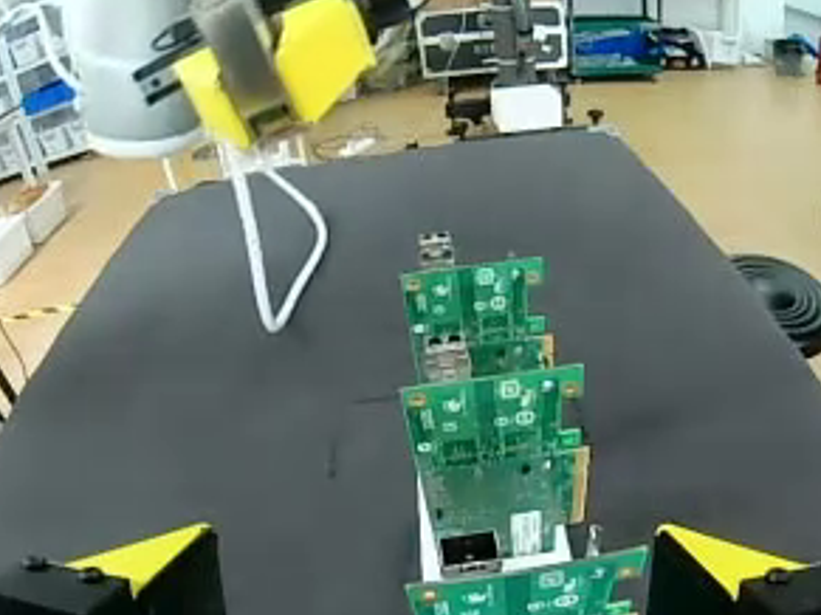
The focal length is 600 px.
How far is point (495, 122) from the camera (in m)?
2.513
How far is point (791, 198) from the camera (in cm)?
210.0
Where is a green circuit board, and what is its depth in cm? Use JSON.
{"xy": [497, 452], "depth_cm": 22.7}
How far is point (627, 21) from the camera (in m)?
3.395
